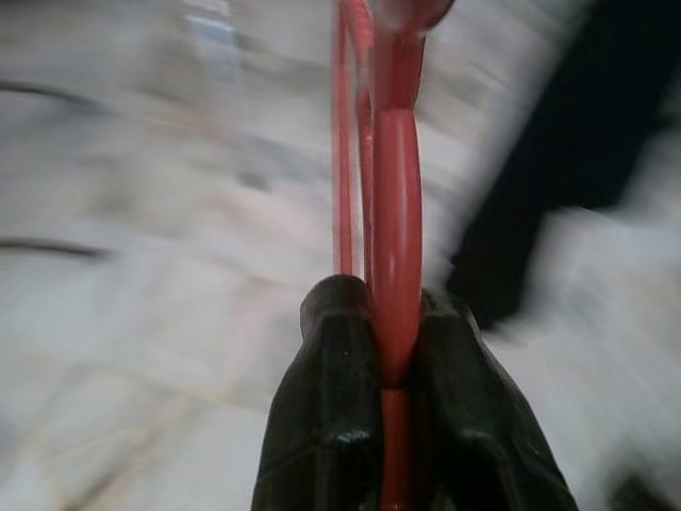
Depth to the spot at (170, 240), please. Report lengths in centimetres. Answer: 89 cm.
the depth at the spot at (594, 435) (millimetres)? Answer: Around 774 mm.
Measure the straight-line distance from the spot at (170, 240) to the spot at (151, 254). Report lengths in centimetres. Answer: Close to 5 cm.
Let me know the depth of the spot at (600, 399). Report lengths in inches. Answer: 31 in or so.
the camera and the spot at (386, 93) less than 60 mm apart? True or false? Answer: False
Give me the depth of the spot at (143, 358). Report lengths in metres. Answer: 0.79 m.
